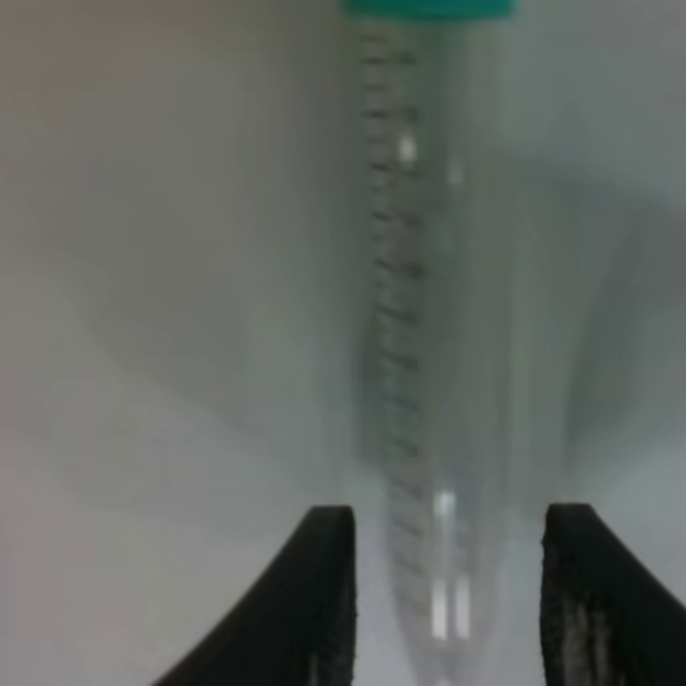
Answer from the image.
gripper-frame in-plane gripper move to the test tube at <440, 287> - 1 millimetre to the right, 32 millimetres up
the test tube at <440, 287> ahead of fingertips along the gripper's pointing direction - 21 millimetres
